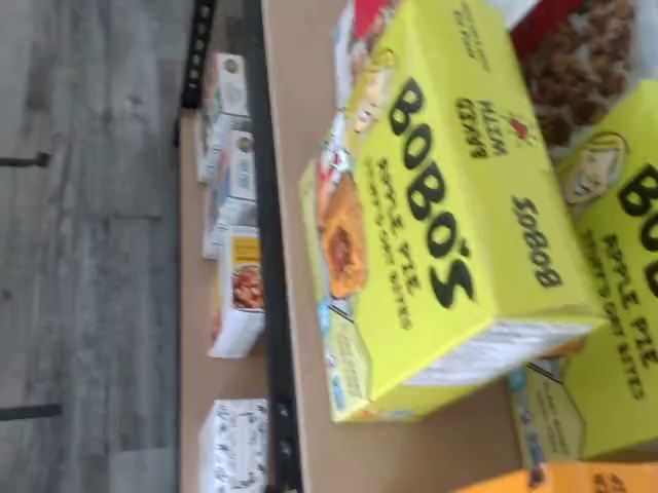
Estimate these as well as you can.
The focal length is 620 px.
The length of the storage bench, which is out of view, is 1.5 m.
Tell me the distance from the camera to the spot at <490, 373>. (Unit: centimetres)

26.5 cm

What is the distance between the camera and the spot at <70, 194>? (Unit: centimetres)

112.1 cm

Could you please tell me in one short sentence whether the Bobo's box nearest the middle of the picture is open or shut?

The box appears to be shut.

Quick one: depth of the green carton at <441, 216>? (Unit: centimetres)

23.3 cm

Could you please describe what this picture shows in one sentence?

The picture shows yellow-green boxes of Bobo's apple pie bites on a brown shelf, with more small boxes on a lower shelf and a grey wood-look floor to the left.

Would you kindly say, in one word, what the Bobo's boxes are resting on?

Shelf

Tell me the distance from the viewpoint to the spot at <45, 198>. (Unit: centimetres)

110.4 cm

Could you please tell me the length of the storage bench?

1.5 m

